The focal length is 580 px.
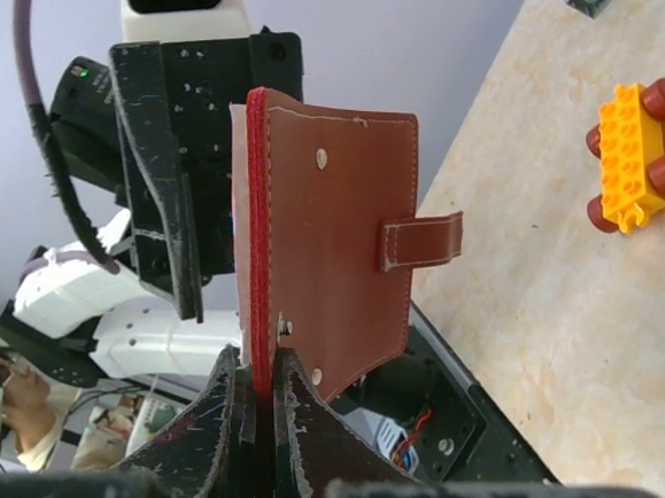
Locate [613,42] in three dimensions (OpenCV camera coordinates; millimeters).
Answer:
(231, -171, 510)

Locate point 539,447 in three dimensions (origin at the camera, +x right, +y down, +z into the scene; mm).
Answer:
(138, 134, 395)

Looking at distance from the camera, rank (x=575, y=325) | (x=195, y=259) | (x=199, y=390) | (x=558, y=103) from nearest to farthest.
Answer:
(x=195, y=259), (x=575, y=325), (x=558, y=103), (x=199, y=390)

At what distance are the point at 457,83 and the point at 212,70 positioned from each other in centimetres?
59.3

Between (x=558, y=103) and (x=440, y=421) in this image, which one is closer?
(x=440, y=421)

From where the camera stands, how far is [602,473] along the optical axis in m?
0.340

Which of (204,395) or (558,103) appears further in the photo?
(558,103)

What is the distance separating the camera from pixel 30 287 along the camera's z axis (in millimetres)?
473

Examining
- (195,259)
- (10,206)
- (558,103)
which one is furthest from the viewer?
(10,206)

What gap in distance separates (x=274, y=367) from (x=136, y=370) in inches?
17.28

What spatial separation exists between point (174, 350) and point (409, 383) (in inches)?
8.27

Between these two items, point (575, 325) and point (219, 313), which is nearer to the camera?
point (575, 325)

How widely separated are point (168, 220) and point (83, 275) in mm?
278

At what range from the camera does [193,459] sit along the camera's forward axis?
7.6cm

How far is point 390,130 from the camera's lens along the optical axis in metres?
0.190

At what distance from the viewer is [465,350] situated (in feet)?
1.721

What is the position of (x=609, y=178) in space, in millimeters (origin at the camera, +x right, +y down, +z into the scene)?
(178, -45, 393)

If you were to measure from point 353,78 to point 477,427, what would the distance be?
0.476 meters

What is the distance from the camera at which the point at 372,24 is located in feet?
2.438

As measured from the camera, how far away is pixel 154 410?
102.0 cm

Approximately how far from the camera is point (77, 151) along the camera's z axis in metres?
0.306

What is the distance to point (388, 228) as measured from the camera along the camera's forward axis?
0.187 meters

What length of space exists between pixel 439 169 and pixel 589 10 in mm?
247
